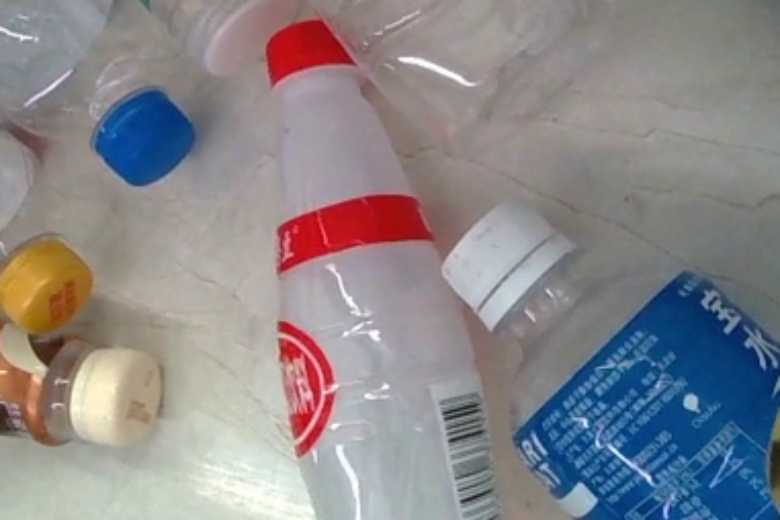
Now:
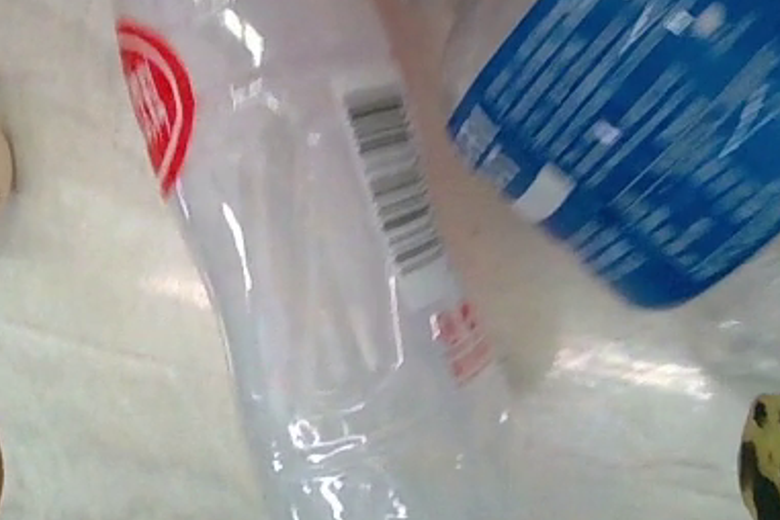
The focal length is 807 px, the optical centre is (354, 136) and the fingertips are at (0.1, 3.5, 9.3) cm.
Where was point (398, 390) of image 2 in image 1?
out of view
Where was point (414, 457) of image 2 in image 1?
out of view
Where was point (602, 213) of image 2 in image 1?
out of view
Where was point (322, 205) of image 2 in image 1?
[418, 480]
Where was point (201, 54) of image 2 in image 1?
[343, 359]
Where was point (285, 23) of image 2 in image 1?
[404, 342]
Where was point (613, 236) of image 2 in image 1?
out of view
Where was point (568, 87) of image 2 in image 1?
[598, 431]
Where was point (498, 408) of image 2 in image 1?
out of view
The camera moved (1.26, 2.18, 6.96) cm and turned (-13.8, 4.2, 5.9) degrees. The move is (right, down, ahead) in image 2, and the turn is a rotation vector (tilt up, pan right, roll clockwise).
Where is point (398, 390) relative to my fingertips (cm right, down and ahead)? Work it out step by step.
In image 1: out of view, so can't triangulate
Depth ≈ 14.3 cm
Right of the camera = (x - centre x) · depth / focal length = (398 - 354) · 14.3 / 807 = 0.8 cm
Down from the camera = (y - centre y) · depth / focal length = (390 - 136) · 14.3 / 807 = 4.5 cm
From the fingertips = (right, down, depth) - fingertips = (0.8, 4.5, 14.3) - (0.1, 3.5, 9.3) = (0.7, 1.0, 5.0) cm
Would closing now pinch that exact spot? no
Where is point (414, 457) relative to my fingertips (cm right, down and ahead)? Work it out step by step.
In image 1: out of view, so can't triangulate
Depth ≈ 14.2 cm
Right of the camera = (x - centre x) · depth / focal length = (414 - 354) · 14.2 / 807 = 1.1 cm
Down from the camera = (y - centre y) · depth / focal length = (457 - 136) · 14.2 / 807 = 5.6 cm
From the fingertips = (right, down, depth) - fingertips = (1.1, 5.6, 14.2) - (0.1, 3.5, 9.3) = (1.0, 2.1, 4.9) cm
Would closing now pinch that exact spot? no
